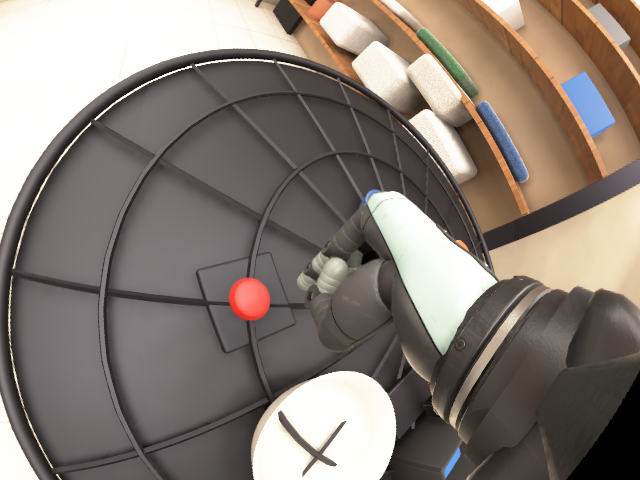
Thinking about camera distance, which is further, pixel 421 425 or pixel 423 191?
pixel 423 191

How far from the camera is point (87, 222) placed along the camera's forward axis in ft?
0.631

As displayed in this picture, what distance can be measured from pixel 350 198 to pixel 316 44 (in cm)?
265.7

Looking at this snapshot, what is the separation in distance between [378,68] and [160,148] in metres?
1.526

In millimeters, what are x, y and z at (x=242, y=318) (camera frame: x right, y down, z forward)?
(-86, 87, 257)

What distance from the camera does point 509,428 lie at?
3.1 centimetres

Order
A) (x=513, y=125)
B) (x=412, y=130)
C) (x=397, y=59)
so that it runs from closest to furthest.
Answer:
(x=412, y=130) < (x=513, y=125) < (x=397, y=59)

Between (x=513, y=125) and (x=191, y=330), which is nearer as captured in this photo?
(x=191, y=330)

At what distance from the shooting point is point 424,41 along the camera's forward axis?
108.6 centimetres

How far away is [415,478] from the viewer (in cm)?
24.7

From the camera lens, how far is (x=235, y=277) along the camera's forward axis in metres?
0.272

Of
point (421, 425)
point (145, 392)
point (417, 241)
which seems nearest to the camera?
point (417, 241)

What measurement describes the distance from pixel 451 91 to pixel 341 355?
1.379 meters

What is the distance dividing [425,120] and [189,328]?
4.625 feet

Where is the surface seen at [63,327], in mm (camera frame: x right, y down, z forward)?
(-264, 90, 144)

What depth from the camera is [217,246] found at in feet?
0.936

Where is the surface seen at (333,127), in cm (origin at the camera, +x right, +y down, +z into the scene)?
(3.0, -25.3, 51.8)

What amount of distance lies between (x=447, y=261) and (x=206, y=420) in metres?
0.284

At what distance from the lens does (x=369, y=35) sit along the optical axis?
1.427m

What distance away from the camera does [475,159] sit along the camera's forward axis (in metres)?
1.361

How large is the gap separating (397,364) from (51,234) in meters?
0.548

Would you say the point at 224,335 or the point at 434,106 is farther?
the point at 434,106

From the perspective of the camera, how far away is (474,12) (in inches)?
35.80
